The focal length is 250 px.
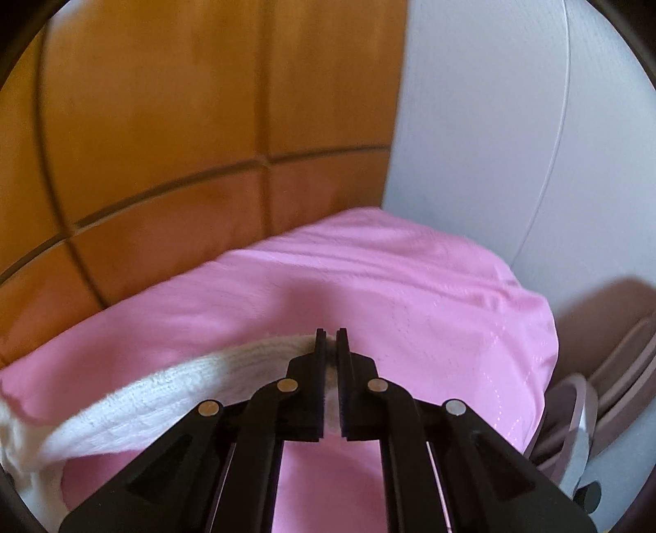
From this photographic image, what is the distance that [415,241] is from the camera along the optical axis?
1.532ft

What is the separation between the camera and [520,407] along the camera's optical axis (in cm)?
22.5

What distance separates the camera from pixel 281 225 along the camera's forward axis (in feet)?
1.74

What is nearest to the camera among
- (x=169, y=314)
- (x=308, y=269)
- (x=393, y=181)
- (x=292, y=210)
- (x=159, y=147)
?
(x=159, y=147)

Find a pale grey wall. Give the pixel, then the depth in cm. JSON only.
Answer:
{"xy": [513, 123], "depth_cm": 34.2}

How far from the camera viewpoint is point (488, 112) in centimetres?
37.2

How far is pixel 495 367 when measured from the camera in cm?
26.6

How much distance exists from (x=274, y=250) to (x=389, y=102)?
446 mm

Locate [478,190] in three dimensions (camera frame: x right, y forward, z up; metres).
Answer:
(0.363, 0.489, 0.199)

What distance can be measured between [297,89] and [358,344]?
0.41 metres

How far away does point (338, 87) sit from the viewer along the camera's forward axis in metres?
0.38

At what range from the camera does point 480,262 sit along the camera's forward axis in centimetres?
39.0

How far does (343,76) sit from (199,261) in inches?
17.93

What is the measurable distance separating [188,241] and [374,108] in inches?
19.02

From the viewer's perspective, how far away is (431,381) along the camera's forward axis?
261mm

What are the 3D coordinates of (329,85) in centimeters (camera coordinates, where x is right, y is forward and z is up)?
(0.9, 37.0, 35.1)

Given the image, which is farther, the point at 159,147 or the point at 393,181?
the point at 393,181

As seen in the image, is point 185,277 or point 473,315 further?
point 185,277
